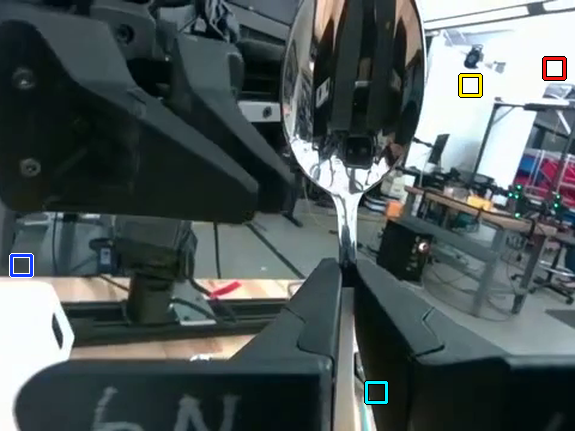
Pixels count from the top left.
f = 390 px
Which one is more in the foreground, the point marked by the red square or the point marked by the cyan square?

The point marked by the cyan square is nearer the lens.

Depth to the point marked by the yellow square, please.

It's about 494 cm away.

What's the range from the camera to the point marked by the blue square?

That's 221 cm.

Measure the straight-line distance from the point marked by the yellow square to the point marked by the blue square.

Close to 512 cm.

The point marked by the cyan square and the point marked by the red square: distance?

About 612 cm, straight-line.

